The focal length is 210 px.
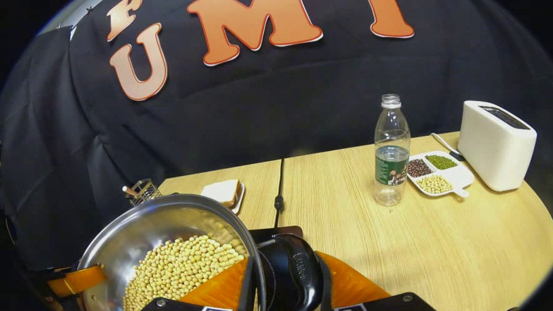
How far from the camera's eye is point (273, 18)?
44.4 cm

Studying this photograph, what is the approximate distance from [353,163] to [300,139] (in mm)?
209

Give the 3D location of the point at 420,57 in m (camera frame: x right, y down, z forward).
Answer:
(0.458, -0.372, 0.449)

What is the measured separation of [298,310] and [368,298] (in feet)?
0.15

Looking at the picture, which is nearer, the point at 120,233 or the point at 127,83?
the point at 120,233

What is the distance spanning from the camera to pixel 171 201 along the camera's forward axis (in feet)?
0.70

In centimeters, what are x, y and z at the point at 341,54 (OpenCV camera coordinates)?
(18.4, -33.5, 49.4)

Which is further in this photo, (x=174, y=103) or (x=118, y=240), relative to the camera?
(x=174, y=103)

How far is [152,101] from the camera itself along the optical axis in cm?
58.5

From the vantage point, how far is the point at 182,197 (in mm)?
211

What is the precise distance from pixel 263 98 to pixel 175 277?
54.6 centimetres

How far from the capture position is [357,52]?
0.48m

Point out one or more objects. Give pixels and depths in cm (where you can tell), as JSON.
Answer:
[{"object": "pot", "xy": [142, 234], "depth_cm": 21.1}, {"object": "cooktop", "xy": [286, 231]}, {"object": "holder", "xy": [140, 190]}]

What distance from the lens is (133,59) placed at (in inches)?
19.59

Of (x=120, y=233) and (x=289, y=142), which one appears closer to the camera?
(x=120, y=233)

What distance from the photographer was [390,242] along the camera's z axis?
260 mm

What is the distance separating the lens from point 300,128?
0.62m

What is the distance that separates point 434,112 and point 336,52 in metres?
0.42
